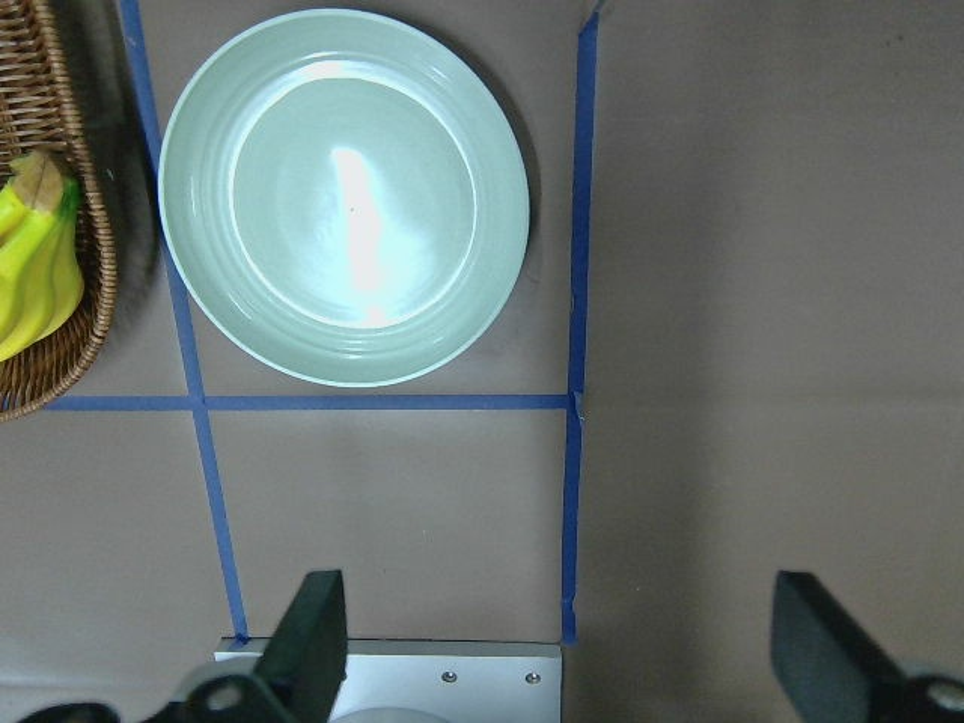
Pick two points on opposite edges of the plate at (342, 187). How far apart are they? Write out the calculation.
True span ≈ 19.4 cm
Edge pixels: (160, 198), (527, 198)
Span in the image = 527 − 160 = 367 px
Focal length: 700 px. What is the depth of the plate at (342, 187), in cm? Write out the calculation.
Distance from the camera = focal length × true span ÷ span in the image = 700 × 19.4 ÷ 367 = 37.0 cm
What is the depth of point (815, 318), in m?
0.41
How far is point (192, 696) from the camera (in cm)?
9.6
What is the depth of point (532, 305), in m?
0.41
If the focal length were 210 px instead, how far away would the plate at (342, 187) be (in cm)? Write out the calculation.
Distance from the camera = focal length × true span ÷ span in the image = 210 × 19.4 ÷ 367 = 11.1 cm
